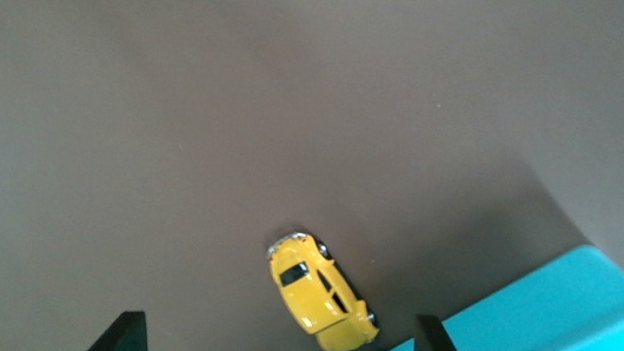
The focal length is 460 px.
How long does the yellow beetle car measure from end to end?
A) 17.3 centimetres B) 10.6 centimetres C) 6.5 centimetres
B
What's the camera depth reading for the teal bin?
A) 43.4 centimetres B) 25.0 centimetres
B
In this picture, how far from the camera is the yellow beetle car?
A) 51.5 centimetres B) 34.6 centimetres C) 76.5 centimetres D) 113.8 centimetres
B
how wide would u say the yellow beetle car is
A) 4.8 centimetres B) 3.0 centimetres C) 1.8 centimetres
A
